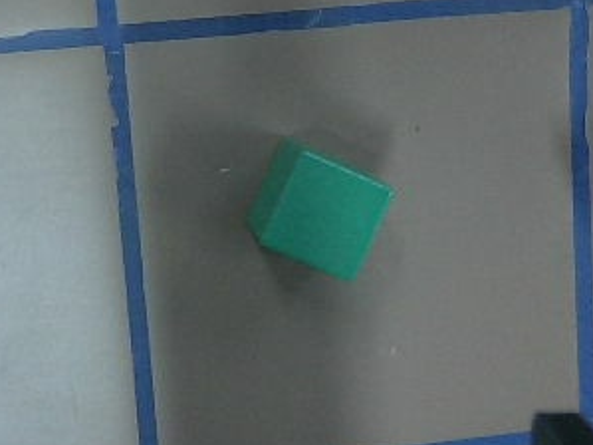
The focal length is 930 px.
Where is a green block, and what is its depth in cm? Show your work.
Position in the image: (318, 209)
Endpoints: (263, 187), (374, 235)
Span in the image = √((374 - 263)² + (235 - 187)²) = 121 px
True span ≈ 5.9 cm
Depth = focal length · true span / span in the image = 930 · 5.9 / 121 = 45.3 cm
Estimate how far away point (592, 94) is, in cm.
49.3
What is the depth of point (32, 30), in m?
0.47
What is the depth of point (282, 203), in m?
0.45
